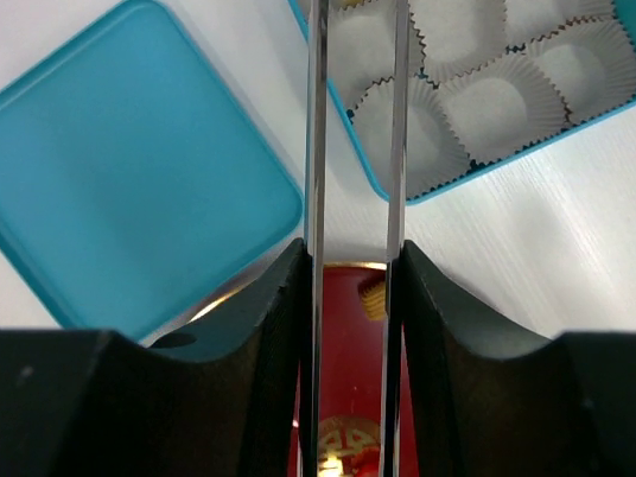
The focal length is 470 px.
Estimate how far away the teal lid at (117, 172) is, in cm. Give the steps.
Actual span ≈ 19.0 cm
Opposite edges: (38, 66), (207, 293)
Span in pixels = √((207 - 38)² + (293 - 66)²) = 283 px
Depth = focal length · actual span / span in pixels = 470 · 19.0 / 283 = 31.6 cm
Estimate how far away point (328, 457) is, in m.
0.329
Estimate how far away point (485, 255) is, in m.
0.329
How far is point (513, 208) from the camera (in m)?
0.327
